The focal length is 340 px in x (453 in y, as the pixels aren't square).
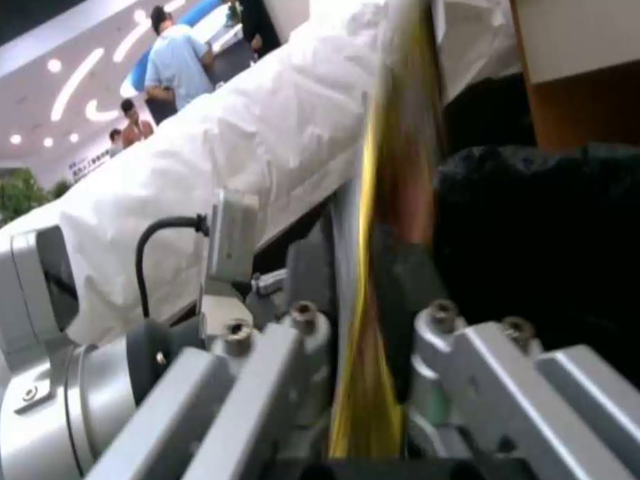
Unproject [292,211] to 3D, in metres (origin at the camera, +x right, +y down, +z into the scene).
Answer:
(-0.054, -0.042, 0.651)

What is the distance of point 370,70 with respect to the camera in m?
0.648

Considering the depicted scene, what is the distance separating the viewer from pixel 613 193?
0.185 m

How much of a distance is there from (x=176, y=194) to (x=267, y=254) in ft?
0.601

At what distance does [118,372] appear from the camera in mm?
188

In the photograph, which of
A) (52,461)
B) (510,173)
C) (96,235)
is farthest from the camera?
(96,235)

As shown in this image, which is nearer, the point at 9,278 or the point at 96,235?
the point at 9,278

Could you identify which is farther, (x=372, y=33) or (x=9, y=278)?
(x=372, y=33)

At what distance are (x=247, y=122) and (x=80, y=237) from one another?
31.0 cm

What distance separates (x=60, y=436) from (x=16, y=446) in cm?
1.7

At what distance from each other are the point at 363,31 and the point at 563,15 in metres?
0.359

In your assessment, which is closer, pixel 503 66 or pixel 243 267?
pixel 243 267

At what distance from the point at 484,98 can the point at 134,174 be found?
76.0 centimetres

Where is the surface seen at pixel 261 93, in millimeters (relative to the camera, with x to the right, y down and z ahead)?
(-110, -206, 626)

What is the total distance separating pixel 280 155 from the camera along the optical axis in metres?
0.621

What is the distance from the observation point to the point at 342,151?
0.657 m

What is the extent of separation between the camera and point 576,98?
2.446 ft

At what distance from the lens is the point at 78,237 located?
1.767ft

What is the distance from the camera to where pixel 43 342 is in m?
0.192

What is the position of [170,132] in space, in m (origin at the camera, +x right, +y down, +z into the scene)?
(-0.274, -0.149, 0.613)

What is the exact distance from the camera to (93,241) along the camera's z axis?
1.778 ft

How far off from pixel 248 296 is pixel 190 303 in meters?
0.436

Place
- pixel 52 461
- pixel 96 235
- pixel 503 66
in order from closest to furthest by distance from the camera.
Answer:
pixel 52 461, pixel 96 235, pixel 503 66
